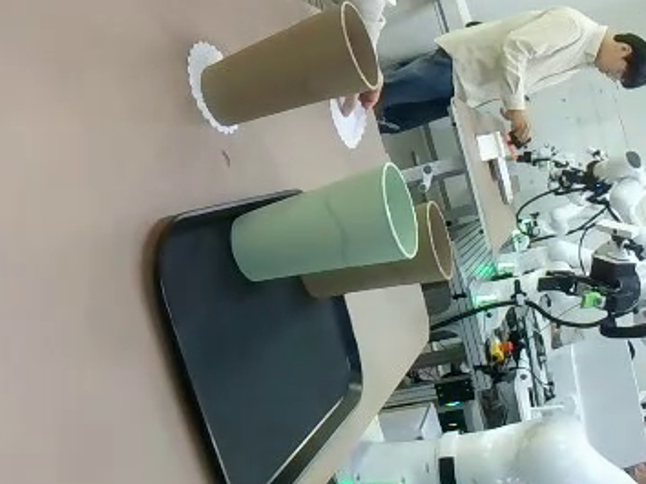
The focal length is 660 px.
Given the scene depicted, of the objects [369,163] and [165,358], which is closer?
[165,358]

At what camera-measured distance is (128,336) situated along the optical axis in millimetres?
457

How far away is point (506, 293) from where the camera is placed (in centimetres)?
266.9

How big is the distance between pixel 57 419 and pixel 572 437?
0.785 m

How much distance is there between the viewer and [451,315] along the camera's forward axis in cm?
247.9

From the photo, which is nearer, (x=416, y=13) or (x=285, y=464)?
(x=285, y=464)

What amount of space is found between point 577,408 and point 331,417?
2.065 meters

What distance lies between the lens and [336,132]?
3.149 feet

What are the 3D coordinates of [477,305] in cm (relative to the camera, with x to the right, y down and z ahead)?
(56.4, 23.2, 238.0)

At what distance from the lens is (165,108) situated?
566mm

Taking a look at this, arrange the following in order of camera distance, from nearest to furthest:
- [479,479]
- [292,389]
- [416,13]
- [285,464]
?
[285,464] < [292,389] < [479,479] < [416,13]

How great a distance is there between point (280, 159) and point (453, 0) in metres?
3.147

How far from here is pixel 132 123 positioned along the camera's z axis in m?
0.518

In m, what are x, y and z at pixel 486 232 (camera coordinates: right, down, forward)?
(0.614, -0.038, 2.452)

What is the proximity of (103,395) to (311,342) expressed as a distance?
33.1cm

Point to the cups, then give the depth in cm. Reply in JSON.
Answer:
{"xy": [287, 66], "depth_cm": 58.5}

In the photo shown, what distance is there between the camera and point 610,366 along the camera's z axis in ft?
8.040

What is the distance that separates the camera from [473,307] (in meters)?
2.382
